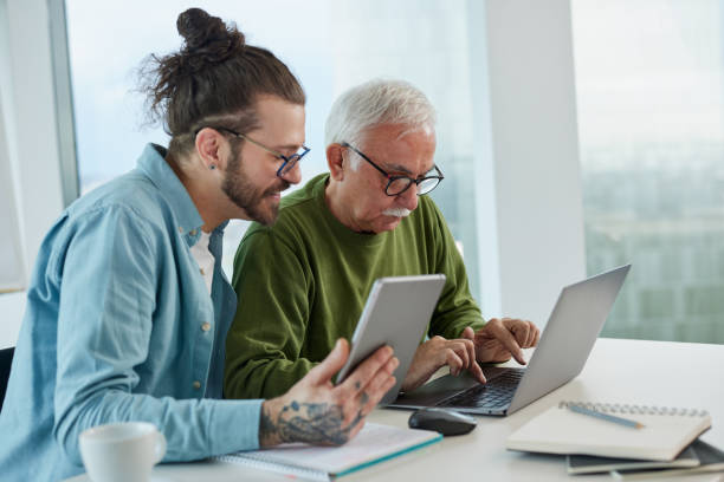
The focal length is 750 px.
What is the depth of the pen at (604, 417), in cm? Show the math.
Edges: (565, 405), (642, 427)
Actual span parallel to the image plane ≈ 11.7 cm
Span in pixels = √((642 − 565)² + (427 − 405)²) = 80 px
Distance = focal length × actual span ÷ span in pixels = 750 × 11.7 ÷ 80 = 109.7 cm
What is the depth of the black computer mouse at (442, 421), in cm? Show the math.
Edges: (410, 415), (473, 429)
Actual span parallel to the image plane ≈ 10.3 cm
Span in pixels = √((473 − 410)² + (429 − 415)²) = 65 px
Distance = focal length × actual span ÷ span in pixels = 750 × 10.3 ÷ 65 = 118.8 cm
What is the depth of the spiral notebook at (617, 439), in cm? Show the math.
Edges: (521, 426), (700, 436)
Actual span parallel to the image plane ≈ 25.2 cm
Span in pixels = √((700 − 521)² + (436 − 426)²) = 179 px
Distance = focal length × actual span ÷ span in pixels = 750 × 25.2 ÷ 179 = 105.6 cm
